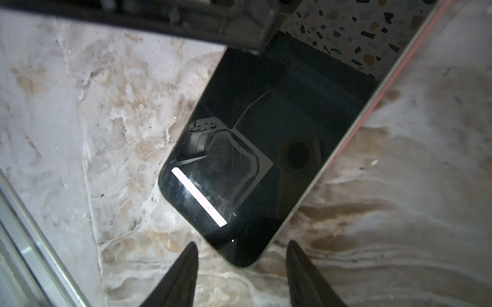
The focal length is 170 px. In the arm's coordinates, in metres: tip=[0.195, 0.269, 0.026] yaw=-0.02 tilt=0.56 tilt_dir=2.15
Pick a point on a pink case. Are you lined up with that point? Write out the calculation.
Pink case: pixel (383, 87)
Where the gripper would land: (247, 240)
Offset right in the image ≈ 0.066 m
Offset up in the image ≈ 0.079 m
Image right, in the arm's axes = (cos(yaw), sin(yaw)) = (cos(-0.02), sin(-0.02)) = (1.000, -0.020)
Image up, in the arm's axes = (-sin(yaw), cos(yaw)) = (0.020, 1.000)
Move = offset right * image right + offset up * image up = 0.066 * (1.000, -0.020) + 0.079 * (0.020, 1.000) = (0.068, 0.078) m
Goal = tip + move = (0.195, 0.269) + (0.068, 0.078) = (0.263, 0.347) m
Length of the move = sqrt(0.068^2 + 0.078^2) = 0.103 m
Lined up (within 0.02 m)? 0.103 >= 0.02, so no
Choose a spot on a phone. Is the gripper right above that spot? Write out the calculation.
Phone: pixel (266, 133)
Where the gripper would land: (247, 240)
Offset right in the image ≈ 0.013 m
Offset up in the image ≈ 0.060 m
Image right, in the arm's axes = (cos(yaw), sin(yaw)) = (cos(-0.02), sin(-0.02)) = (1.000, -0.020)
Image up, in the arm's axes = (-sin(yaw), cos(yaw)) = (0.020, 1.000)
Move = offset right * image right + offset up * image up = 0.013 * (1.000, -0.020) + 0.060 * (0.020, 1.000) = (0.014, 0.060) m
Goal = tip + move = (0.195, 0.269) + (0.014, 0.060) = (0.209, 0.329) m
Length of the move = sqrt(0.014^2 + 0.060^2) = 0.062 m
Lined up (within 0.02 m)? 0.062 >= 0.02, so no
